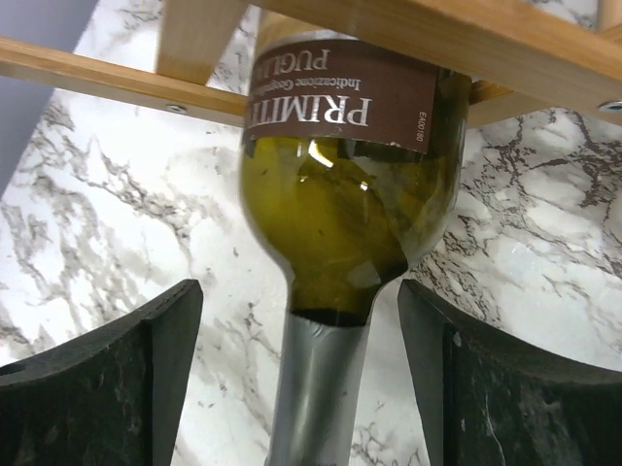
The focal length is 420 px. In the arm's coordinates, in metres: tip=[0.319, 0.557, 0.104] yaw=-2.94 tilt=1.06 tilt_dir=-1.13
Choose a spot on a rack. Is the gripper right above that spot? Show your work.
Rack: at (609, 73)
Where the gripper would land: (301, 289)
Offset right in the image ≈ 0.092 m
Offset up in the image ≈ 0.049 m
Image right, in the arm's axes = (cos(yaw), sin(yaw)) = (cos(-2.94), sin(-2.94)) = (-0.980, -0.200)
Image up, in the arm's axes = (-sin(yaw), cos(yaw)) = (0.200, -0.980)
Move = offset right × image right + offset up × image up = 0.092 × (-0.980, -0.200) + 0.049 × (0.200, -0.980) = (-0.080, -0.066) m
Target = tip + move = (0.319, 0.557) + (-0.080, -0.066) = (0.239, 0.491) m
Distance to move = √((-0.080)² + (-0.066)²) = 0.104 m
Lined up (within 0.02 m)? 0.104 ≥ 0.02, so no
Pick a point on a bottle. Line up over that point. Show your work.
Bottle: at (355, 131)
Where the gripper would land: (301, 289)
Offset right in the image ≈ 0.032 m
Offset up in the image ≈ 0.039 m
Image right, in the arm's axes = (cos(yaw), sin(yaw)) = (cos(-2.94), sin(-2.94)) = (-0.980, -0.200)
Image up, in the arm's axes = (-sin(yaw), cos(yaw)) = (0.200, -0.980)
Move = offset right × image right + offset up × image up = 0.032 × (-0.980, -0.200) + 0.039 × (0.200, -0.980) = (-0.024, -0.045) m
Target = tip + move = (0.319, 0.557) + (-0.024, -0.045) = (0.295, 0.512) m
Distance to move = √((-0.024)² + (-0.045)²) = 0.051 m
Lined up already (within 0.02 m)? 0.051 ≥ 0.02, so no
